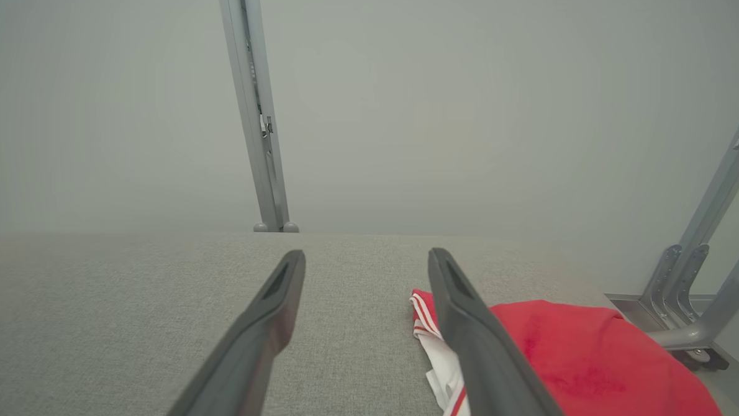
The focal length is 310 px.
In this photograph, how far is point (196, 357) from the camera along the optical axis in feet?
0.827

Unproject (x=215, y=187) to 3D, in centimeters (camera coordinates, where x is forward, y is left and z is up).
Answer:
(74.9, 37.8, 5.1)

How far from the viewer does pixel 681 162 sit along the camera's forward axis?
2.109ft

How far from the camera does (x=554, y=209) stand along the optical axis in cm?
71.4

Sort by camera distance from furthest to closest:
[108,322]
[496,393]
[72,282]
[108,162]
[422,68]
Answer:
[108,162], [422,68], [72,282], [108,322], [496,393]

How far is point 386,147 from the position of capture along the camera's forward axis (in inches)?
27.25

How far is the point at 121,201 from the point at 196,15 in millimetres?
506

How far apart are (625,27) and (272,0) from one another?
2.118ft

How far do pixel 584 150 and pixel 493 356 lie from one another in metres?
0.742

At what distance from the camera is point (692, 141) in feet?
2.048

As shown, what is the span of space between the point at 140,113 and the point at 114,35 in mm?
155

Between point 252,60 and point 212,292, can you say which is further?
point 252,60

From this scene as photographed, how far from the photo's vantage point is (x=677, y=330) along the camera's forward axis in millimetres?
647

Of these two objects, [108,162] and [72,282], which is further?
[108,162]

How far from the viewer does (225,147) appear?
2.321 ft

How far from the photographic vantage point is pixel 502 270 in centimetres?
39.9

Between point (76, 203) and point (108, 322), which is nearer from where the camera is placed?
point (108, 322)

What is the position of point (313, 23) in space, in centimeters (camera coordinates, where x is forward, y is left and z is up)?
(60.5, 10.8, 35.1)

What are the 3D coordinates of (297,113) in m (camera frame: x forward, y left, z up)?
(0.678, 0.158, 0.205)

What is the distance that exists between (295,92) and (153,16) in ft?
1.004

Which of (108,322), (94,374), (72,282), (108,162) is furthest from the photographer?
(108,162)

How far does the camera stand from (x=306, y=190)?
753 mm

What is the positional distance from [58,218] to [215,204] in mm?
489
